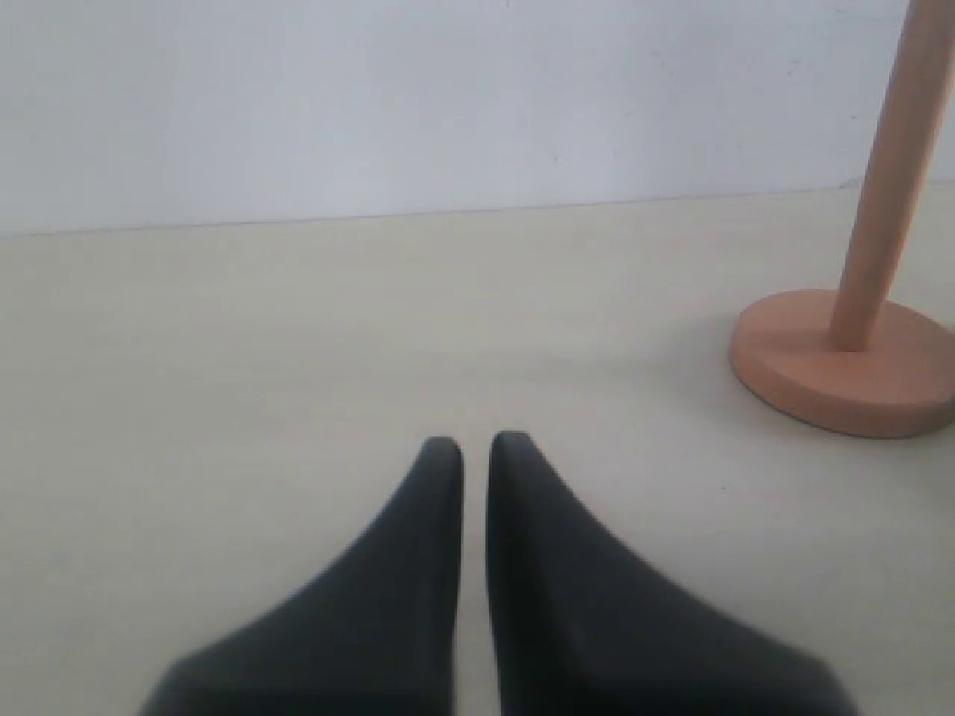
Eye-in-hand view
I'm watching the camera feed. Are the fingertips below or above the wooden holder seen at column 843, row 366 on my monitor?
below
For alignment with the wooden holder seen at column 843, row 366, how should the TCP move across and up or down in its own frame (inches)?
right by 8.2 in, then down by 3.8 in
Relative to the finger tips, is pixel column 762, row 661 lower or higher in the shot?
lower
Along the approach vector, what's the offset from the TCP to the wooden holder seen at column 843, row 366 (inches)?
around 11.2 in
